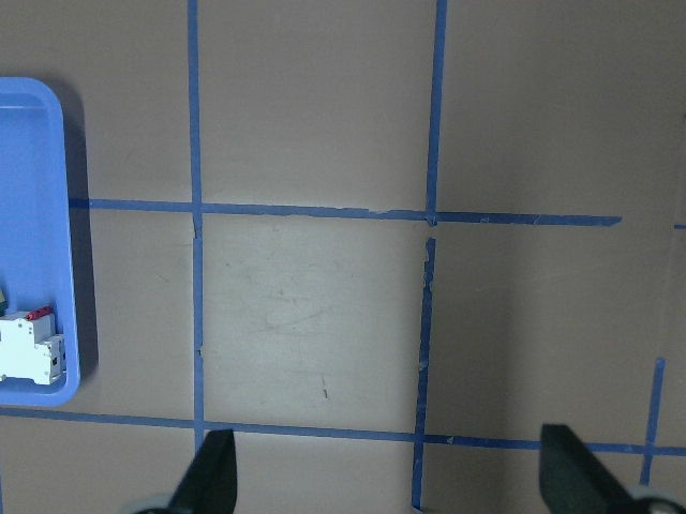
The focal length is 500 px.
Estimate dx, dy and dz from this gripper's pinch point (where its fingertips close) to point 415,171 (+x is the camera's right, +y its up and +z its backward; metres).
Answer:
(0.056, 0.144, -0.331)

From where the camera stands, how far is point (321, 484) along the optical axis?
0.55m

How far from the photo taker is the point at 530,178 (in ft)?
1.59

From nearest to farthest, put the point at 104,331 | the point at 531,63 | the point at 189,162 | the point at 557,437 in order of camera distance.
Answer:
1. the point at 557,437
2. the point at 531,63
3. the point at 189,162
4. the point at 104,331

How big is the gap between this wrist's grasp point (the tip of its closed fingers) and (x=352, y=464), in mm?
418

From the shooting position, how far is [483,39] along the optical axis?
0.47 meters

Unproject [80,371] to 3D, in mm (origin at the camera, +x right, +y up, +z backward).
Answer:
(-276, -117, -518)

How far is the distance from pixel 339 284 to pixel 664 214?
32.6 cm

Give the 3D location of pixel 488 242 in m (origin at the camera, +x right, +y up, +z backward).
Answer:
(0.142, 0.017, -0.497)

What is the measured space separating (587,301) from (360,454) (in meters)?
0.29

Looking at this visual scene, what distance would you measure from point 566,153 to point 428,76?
0.501ft

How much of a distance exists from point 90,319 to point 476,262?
412 millimetres

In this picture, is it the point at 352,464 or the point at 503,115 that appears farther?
the point at 352,464

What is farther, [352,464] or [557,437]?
[352,464]

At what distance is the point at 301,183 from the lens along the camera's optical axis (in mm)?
499

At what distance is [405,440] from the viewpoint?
1.755ft

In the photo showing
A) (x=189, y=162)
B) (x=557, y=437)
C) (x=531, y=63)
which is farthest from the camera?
(x=189, y=162)

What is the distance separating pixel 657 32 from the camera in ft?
1.50

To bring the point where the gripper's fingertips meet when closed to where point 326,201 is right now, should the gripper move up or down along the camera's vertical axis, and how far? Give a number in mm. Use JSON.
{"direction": "up", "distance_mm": 115}

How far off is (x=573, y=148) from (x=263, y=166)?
0.30m

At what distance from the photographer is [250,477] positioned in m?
0.55

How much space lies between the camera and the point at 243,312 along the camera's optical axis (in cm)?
52.4

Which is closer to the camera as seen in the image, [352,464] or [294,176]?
[294,176]

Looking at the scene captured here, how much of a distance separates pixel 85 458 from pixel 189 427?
5.10 inches

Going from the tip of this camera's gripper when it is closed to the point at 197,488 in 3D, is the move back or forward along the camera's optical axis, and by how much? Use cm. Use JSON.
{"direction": "back", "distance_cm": 4.7}

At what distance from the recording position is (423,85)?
0.48 meters

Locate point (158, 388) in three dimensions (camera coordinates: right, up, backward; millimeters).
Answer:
(-205, -141, -543)
